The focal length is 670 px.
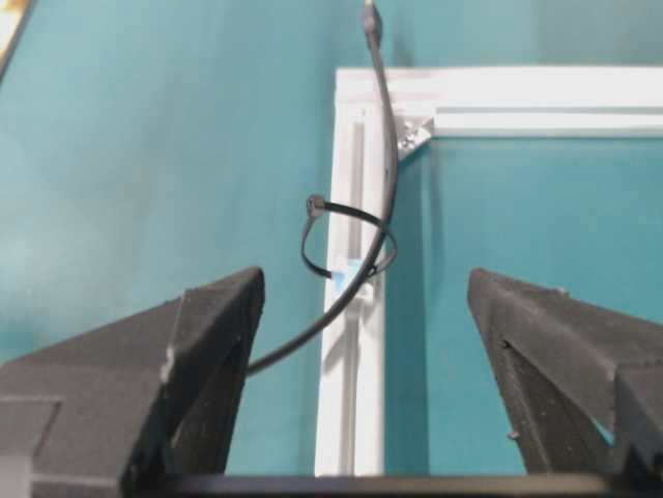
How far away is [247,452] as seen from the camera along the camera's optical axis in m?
0.321

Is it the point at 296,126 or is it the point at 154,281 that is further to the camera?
the point at 296,126

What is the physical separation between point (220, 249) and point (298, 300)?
0.057 m

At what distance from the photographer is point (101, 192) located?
0.414 meters

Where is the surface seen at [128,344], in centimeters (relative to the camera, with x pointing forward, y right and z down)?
(8.8, -2.6, 1.1)

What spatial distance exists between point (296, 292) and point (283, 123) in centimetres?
12.5

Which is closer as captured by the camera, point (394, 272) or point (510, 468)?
point (510, 468)

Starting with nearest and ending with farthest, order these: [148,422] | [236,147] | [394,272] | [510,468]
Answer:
[148,422] → [510,468] → [394,272] → [236,147]

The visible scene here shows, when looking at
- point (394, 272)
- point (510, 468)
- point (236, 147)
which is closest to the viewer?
point (510, 468)

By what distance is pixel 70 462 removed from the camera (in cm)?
6.3

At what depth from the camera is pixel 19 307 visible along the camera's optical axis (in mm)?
374

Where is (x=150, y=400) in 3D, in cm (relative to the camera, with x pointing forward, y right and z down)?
(7.3, -1.9, 1.5)

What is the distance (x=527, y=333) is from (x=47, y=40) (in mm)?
486

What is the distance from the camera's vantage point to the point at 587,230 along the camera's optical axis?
376mm

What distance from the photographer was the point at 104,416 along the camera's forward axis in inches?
2.76

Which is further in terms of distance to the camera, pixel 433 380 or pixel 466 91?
pixel 466 91

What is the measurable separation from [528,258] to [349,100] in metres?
0.139

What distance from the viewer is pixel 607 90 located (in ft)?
1.271

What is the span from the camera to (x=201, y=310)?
4.09 inches

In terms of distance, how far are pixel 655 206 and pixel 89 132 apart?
13.85 inches

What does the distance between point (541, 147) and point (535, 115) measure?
20 millimetres

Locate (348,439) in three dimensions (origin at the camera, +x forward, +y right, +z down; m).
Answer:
(0.303, 0.010, 0.081)

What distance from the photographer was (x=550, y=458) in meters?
0.113
